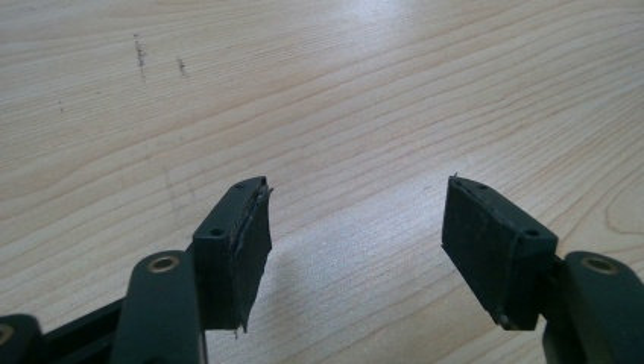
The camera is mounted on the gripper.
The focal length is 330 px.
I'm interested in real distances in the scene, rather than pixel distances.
direct distance the point at (397, 94)–the point at (482, 155) ... 5.3 cm.
dist the point at (520, 316) to the point at (35, 220) ... 18.1 cm.
the point at (110, 175) camera range ... 15.1 cm.
